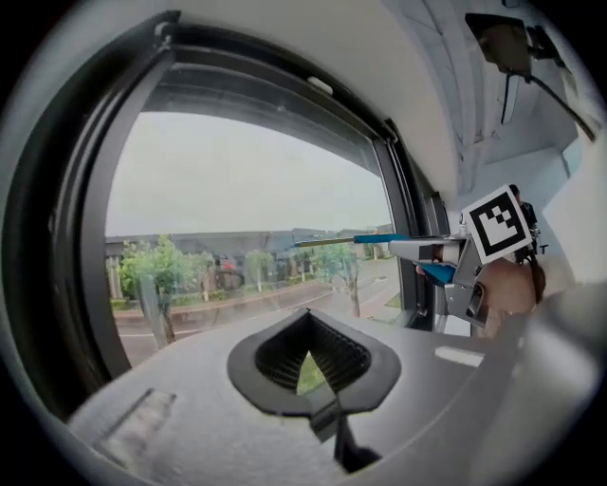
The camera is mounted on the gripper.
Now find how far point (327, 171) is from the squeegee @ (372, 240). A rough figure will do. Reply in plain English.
About 24 cm apart.
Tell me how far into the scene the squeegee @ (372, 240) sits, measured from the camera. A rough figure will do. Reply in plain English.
24 cm, roughly.
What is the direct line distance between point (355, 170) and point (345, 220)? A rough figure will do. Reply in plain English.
That's roughly 20 cm.
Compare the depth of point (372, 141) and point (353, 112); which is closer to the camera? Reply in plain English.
The nearer one is point (353, 112).
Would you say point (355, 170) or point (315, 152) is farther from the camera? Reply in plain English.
Point (355, 170) is the more distant one.
